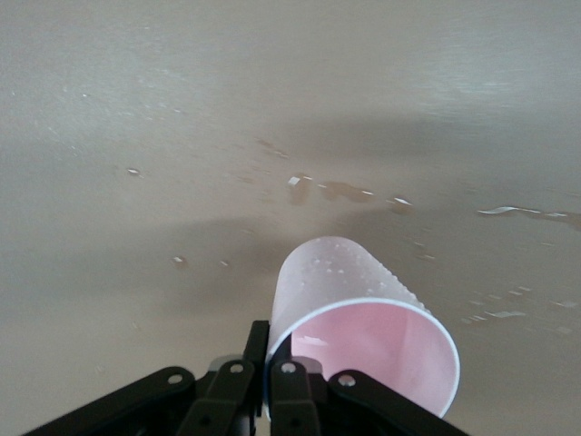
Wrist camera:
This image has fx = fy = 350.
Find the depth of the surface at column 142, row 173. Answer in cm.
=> around 26.7 centimetres
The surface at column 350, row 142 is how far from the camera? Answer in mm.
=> around 267 millimetres
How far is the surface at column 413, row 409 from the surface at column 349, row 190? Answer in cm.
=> around 19.8 centimetres
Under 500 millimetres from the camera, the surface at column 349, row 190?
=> yes
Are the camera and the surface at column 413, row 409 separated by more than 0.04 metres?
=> yes
